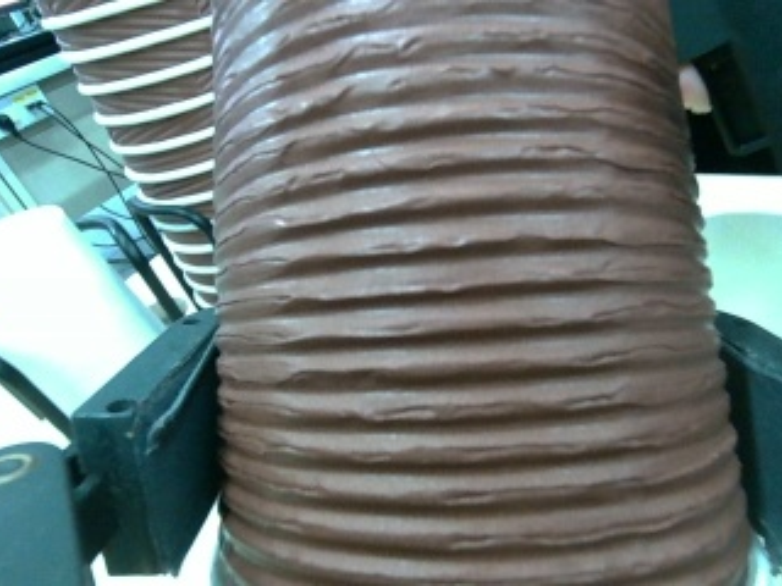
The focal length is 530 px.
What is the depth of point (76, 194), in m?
1.456
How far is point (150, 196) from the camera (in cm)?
26.4
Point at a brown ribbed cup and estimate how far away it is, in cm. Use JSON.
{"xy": [475, 428], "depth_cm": 5.2}
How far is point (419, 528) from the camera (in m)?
0.051
